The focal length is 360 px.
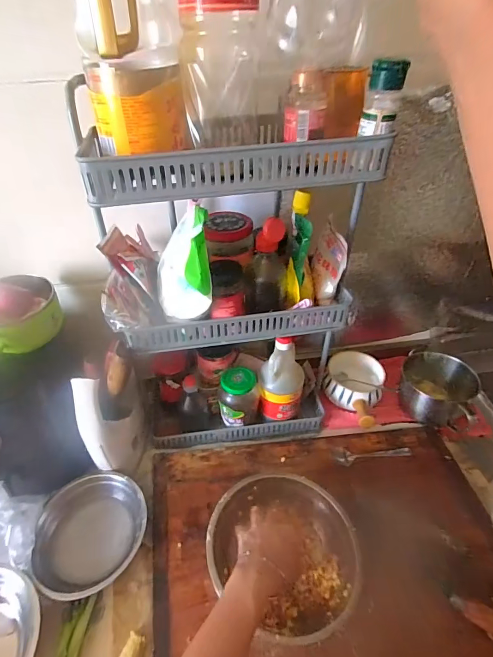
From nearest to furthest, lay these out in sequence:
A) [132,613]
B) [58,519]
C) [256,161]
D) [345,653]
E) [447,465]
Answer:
[256,161] < [345,653] < [132,613] < [58,519] < [447,465]

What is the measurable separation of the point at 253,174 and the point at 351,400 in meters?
0.533

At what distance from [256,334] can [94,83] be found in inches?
14.18

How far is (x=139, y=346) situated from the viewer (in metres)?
0.518

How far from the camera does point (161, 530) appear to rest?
55.7 centimetres

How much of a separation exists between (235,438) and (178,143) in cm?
53.6

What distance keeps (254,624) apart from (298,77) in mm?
558

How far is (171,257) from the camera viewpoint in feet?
1.624

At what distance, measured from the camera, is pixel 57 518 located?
0.579m

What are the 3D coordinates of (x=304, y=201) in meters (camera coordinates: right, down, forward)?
(0.079, -0.174, 0.508)

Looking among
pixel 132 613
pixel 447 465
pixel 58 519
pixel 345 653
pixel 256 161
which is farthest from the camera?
pixel 447 465

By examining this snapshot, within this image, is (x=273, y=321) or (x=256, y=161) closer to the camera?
(x=256, y=161)

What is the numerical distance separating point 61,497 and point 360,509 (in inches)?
19.85

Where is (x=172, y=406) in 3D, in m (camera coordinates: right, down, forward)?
(-0.155, 0.162, 0.743)

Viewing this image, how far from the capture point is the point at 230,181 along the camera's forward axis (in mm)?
401

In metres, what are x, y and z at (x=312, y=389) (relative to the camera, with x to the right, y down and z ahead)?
(0.138, 0.129, 0.778)

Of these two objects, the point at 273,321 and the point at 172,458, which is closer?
the point at 273,321

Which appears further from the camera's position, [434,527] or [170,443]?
[170,443]

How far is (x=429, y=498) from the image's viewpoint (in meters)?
0.625

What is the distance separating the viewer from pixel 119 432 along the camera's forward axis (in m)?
0.619

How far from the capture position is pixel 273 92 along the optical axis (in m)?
0.407

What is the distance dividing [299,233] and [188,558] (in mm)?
505

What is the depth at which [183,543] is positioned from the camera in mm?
548
